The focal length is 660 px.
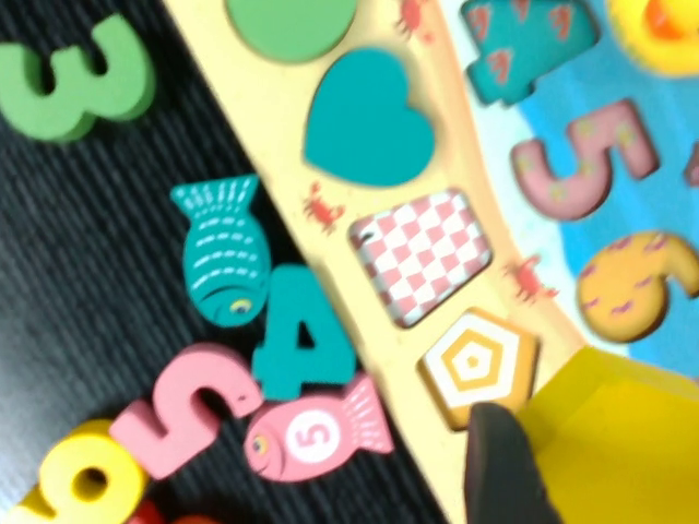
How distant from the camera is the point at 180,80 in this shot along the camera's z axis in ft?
0.619

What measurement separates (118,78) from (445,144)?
93 millimetres

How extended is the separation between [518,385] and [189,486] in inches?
4.20

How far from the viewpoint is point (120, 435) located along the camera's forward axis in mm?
188

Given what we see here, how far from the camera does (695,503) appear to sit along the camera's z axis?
0.342 feet

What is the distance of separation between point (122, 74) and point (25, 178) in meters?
0.043

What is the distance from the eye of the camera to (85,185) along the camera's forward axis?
19.3 centimetres

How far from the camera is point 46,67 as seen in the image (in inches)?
7.32

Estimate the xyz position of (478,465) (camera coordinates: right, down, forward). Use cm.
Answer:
(1.9, 2.7, 9.0)

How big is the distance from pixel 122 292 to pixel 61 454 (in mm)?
49

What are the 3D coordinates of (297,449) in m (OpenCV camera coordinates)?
(-0.013, 0.053, 0.194)

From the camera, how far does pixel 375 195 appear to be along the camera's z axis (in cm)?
19.4

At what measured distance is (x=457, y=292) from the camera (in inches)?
7.87

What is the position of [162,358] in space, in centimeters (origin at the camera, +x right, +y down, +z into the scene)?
(-5.4, 2.7, 20.0)

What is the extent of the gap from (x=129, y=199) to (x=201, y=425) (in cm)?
6.9

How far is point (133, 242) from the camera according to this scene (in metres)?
0.196

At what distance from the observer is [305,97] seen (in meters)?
0.188

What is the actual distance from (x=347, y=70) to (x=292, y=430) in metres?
0.104
